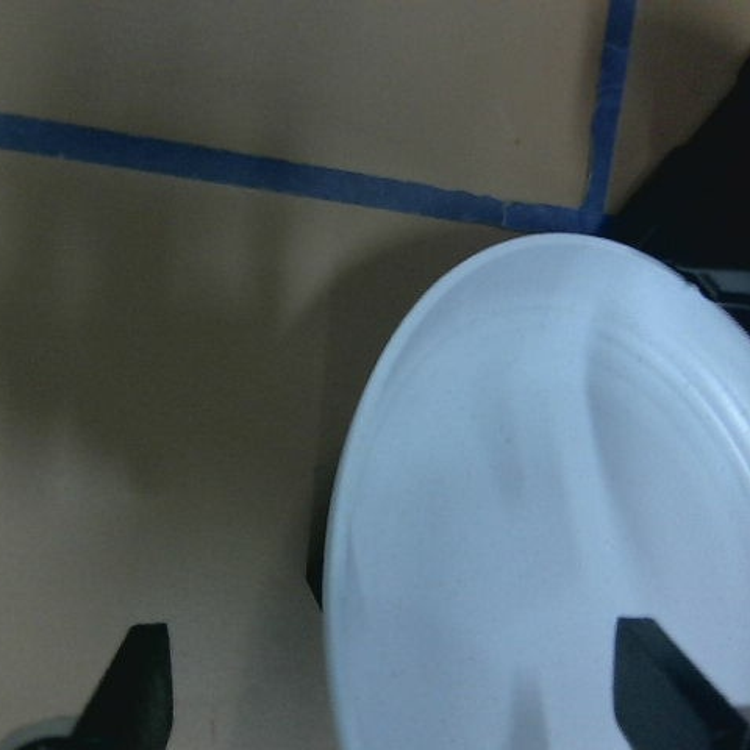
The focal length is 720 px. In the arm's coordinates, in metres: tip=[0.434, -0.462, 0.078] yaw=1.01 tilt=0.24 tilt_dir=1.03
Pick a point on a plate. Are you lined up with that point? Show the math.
Plate: at (578, 452)
Where the gripper would land: (363, 603)
Gap right in the image ≈ 0.075 m
Gap up in the image ≈ 0.027 m
Image right, in the arm's axes = (cos(yaw), sin(yaw)) = (cos(1.01), sin(1.01)) = (0.532, 0.847)
Image up, in the arm's axes = (-sin(yaw), cos(yaw)) = (-0.847, 0.532)
Move = gap right × image right + gap up × image up = 0.075 × (0.532, 0.847) + 0.027 × (-0.847, 0.532) = (0.017, 0.078) m
New position = tip + move = (0.434, -0.462) + (0.017, 0.078) = (0.451, -0.384) m
Distance to move = √(0.017² + 0.078²) = 0.080 m
Lined up (within 0.02 m)? 0.080 ≥ 0.02, so no
